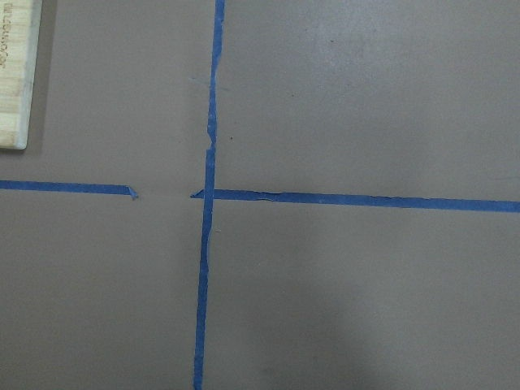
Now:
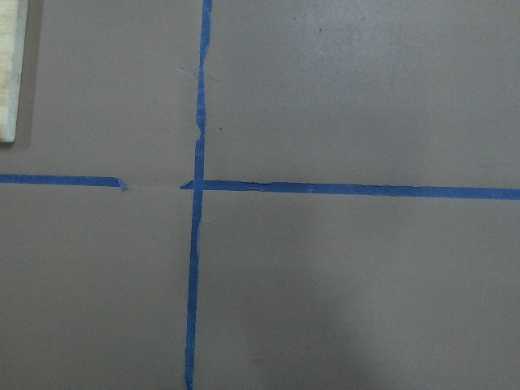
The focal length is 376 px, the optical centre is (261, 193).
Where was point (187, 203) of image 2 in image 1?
[197, 212]
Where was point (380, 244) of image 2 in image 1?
[390, 255]
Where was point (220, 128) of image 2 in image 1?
[231, 138]
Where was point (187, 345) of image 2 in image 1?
[196, 353]
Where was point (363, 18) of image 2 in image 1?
[375, 30]
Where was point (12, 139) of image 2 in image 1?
[24, 146]
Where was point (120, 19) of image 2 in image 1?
[133, 28]
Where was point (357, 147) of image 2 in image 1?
[368, 158]
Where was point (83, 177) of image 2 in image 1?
[94, 185]
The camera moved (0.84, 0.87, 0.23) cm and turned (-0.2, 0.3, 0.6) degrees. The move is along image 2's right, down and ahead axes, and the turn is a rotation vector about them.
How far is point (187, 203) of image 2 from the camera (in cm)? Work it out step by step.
Match in image 1: (197, 212)
Lens distortion: small
Corrected for the turn = (197, 212) rotated by (0.2, -0.3, -0.6) degrees = (195, 211)
Shift in x = 195 - 187 = 8 px, too small to triangulate
Depth by eye ~ 38.3 cm
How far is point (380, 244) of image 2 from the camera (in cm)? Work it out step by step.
Match in image 1: (390, 255)
Lens distortion: small
Corrected for the turn = (390, 255) rotated by (0.2, -0.3, -0.6) degrees = (388, 252)
Shift in x = 388 - 380 = 8 px, too small to triangulate
Depth by eye ~ 35.7 cm
